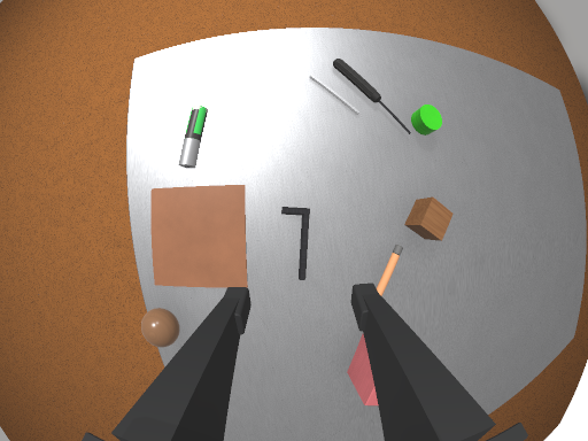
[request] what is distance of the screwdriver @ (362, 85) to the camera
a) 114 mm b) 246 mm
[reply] b) 246 mm
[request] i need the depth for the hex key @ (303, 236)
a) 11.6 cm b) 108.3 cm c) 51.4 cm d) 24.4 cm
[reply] d) 24.4 cm
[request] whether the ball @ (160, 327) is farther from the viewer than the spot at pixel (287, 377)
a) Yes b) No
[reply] b) No
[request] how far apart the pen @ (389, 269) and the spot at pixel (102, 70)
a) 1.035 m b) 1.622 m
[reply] b) 1.622 m
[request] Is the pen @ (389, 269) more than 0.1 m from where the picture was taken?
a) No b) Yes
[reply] b) Yes
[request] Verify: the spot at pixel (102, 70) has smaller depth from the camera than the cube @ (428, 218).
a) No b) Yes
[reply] a) No
